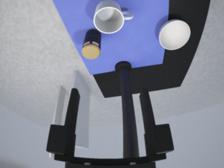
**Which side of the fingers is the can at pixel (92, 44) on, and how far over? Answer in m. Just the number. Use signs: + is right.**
-0.058

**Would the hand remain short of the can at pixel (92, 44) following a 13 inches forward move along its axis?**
Nope.

